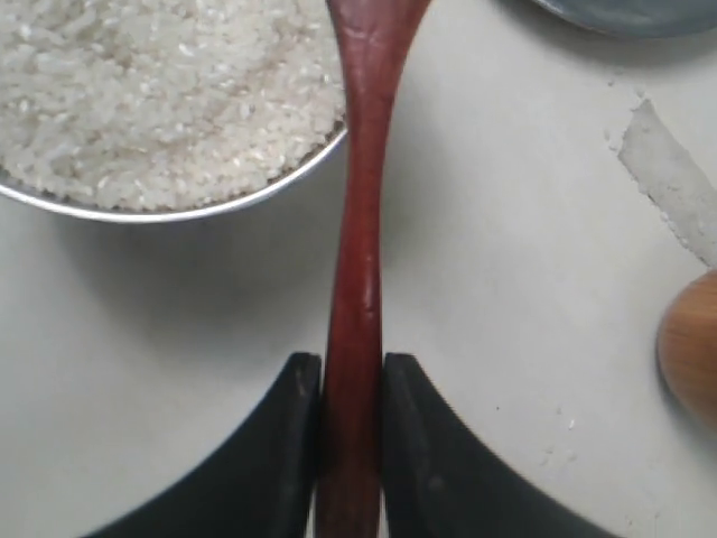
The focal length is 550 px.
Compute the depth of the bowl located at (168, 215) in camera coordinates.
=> The bowl located at (168, 215) sits about 0.140 meters away.
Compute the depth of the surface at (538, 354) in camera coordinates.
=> The surface at (538, 354) sits about 0.235 meters away.
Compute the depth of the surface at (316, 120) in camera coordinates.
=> The surface at (316, 120) sits about 0.157 meters away.
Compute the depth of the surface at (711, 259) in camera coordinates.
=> The surface at (711, 259) sits about 0.256 meters away.
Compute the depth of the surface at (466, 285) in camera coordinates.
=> The surface at (466, 285) sits about 0.227 meters away.
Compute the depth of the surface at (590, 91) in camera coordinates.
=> The surface at (590, 91) sits about 0.241 meters away.
